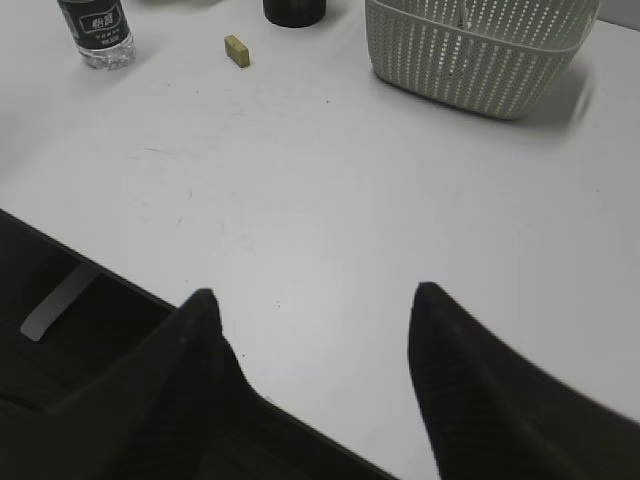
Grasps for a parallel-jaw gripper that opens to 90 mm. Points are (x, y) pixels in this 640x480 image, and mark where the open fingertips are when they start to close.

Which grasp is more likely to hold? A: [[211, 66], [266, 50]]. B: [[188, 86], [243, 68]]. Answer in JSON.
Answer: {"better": "A", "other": "finger_hits_object"}

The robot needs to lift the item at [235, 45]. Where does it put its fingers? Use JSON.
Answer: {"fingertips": [[224, 62], [250, 50]]}

